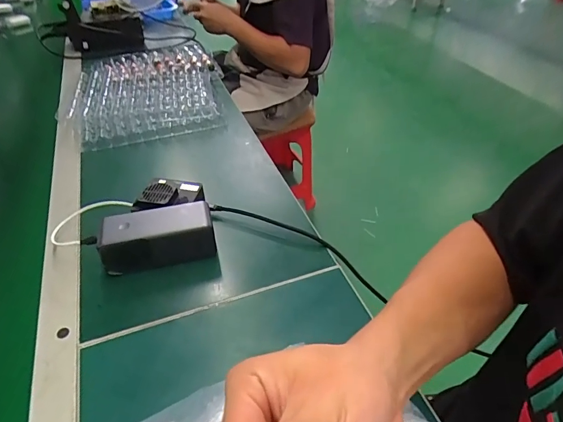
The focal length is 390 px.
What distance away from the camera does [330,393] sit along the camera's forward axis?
17.3cm

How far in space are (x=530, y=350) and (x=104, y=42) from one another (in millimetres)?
1140

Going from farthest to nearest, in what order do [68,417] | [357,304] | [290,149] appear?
[290,149] → [357,304] → [68,417]

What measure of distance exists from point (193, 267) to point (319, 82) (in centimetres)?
108.1

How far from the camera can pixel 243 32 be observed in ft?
3.635

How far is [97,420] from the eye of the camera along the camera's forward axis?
34.9 cm

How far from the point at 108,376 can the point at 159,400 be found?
57mm

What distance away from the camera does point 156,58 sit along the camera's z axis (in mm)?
916

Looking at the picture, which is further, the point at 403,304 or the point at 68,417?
the point at 68,417

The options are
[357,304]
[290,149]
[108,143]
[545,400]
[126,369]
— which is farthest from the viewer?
[290,149]

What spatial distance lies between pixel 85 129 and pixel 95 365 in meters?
0.451

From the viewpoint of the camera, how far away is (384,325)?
244 millimetres

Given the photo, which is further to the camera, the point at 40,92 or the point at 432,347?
the point at 40,92

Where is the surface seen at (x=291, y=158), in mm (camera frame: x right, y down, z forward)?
(46, -247, 1816)

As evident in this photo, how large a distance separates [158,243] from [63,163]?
0.318m

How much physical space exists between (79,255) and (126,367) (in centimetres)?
15.8

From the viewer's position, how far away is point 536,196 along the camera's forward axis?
0.967ft

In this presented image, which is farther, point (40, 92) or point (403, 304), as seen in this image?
point (40, 92)

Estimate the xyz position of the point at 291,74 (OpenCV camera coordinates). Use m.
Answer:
(0.032, -0.425, 1.207)

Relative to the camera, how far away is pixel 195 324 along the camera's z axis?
41.6 cm

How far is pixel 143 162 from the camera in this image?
0.673 meters

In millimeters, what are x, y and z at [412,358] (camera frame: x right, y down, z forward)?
(77, 86, 227)

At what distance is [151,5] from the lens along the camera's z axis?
115.4 cm
